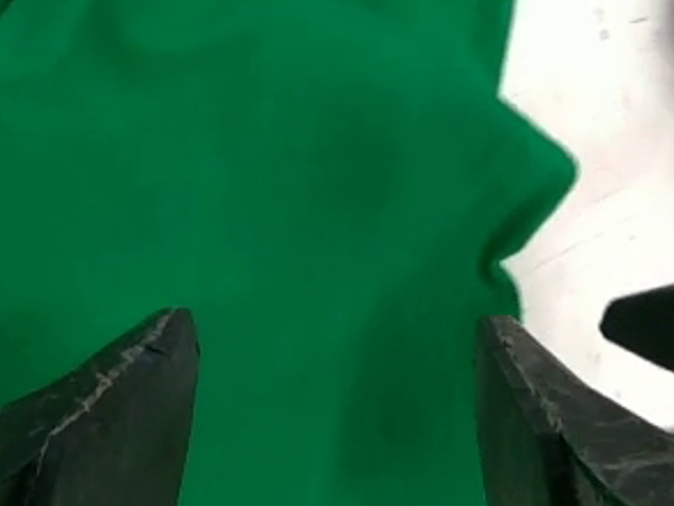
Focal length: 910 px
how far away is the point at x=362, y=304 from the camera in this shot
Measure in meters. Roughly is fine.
0.27 m.
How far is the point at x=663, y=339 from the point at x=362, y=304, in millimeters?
86 mm.
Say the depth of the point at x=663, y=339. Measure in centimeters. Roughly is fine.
25 cm.
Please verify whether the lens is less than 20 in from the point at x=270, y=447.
Yes.
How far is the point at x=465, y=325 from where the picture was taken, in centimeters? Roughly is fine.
30 cm.
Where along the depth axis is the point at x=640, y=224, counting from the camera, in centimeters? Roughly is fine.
40 cm.
